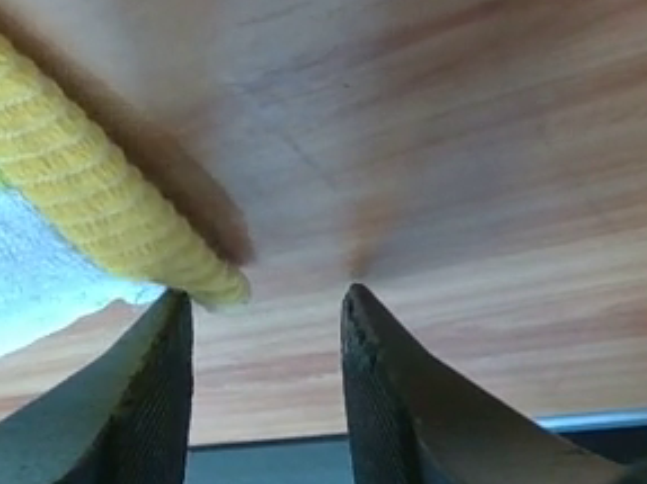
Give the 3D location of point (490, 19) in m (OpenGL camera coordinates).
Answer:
(0.017, 0.023, -0.089)

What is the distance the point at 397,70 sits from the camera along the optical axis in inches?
3.82

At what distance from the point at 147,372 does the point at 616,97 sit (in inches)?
2.52

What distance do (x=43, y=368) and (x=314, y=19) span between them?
0.141 m

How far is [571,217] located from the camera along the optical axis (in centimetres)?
13.0

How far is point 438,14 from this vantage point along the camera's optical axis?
0.088 metres

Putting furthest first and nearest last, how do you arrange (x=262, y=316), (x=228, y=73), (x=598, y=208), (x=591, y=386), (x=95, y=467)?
1. (x=591, y=386)
2. (x=262, y=316)
3. (x=598, y=208)
4. (x=228, y=73)
5. (x=95, y=467)

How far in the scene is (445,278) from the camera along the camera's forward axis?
152mm

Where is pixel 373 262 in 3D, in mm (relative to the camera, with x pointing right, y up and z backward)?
(8, -3, -146)

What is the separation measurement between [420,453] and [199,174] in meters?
0.053

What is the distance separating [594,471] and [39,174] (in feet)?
0.237

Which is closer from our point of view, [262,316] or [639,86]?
[639,86]

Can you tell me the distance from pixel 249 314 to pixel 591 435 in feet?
0.393

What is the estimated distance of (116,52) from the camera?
9.4cm

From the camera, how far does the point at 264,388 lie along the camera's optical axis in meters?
0.218

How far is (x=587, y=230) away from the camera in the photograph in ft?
0.440

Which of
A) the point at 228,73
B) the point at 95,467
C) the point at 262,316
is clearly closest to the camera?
the point at 95,467

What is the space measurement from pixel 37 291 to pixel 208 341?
53 millimetres

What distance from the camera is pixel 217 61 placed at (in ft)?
0.313

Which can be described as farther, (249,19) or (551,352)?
(551,352)

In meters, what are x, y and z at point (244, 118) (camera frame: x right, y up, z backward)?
(-0.010, 0.015, -0.106)

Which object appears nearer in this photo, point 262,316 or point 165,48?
point 165,48

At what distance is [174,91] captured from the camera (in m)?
0.100
